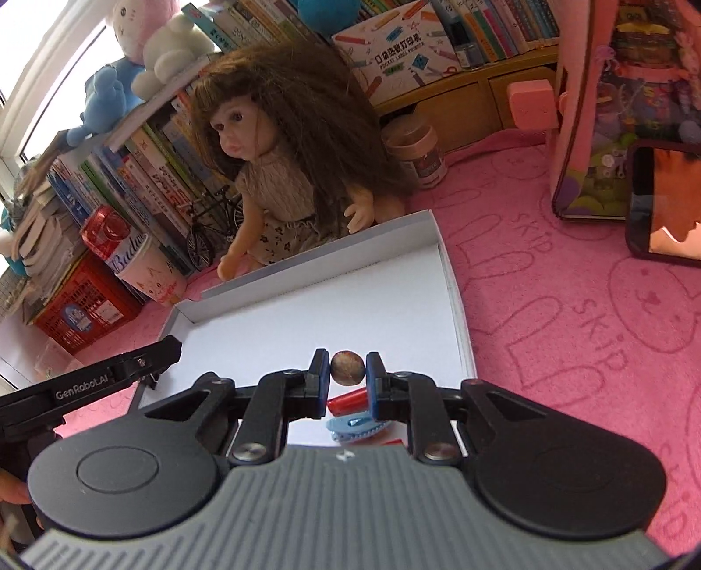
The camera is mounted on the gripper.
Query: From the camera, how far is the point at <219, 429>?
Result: I'd estimate 7.2 cm.
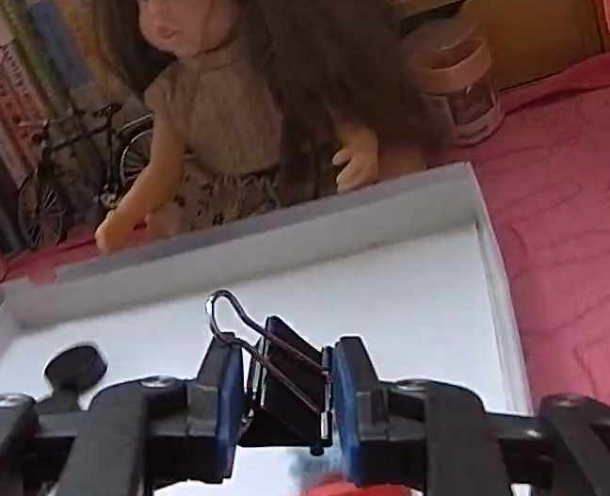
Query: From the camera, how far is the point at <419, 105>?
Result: I'd estimate 40.4 cm.
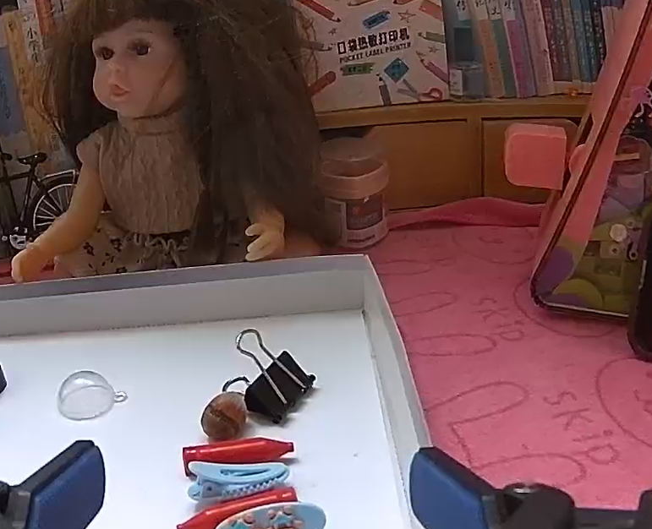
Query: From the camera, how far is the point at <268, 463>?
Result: I'd estimate 25.2 cm.
